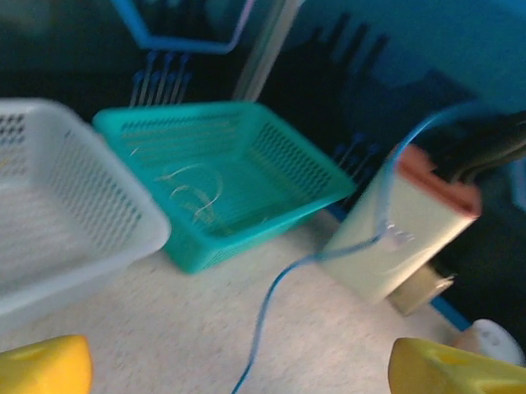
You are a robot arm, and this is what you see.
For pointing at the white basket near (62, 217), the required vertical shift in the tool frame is down.
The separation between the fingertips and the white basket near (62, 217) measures 44.6 centimeters.
